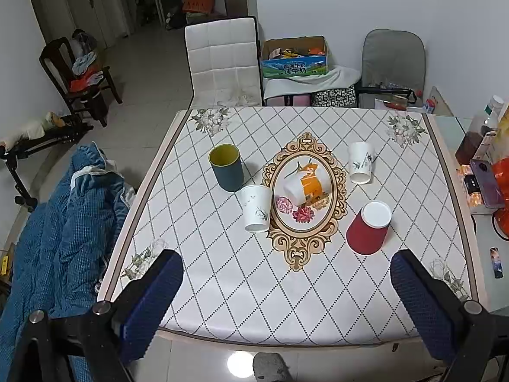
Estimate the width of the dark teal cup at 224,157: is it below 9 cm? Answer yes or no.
yes
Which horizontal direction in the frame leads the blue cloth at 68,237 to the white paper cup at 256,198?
right
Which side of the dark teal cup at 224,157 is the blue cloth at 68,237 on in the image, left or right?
left
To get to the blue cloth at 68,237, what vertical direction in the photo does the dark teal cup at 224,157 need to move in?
down
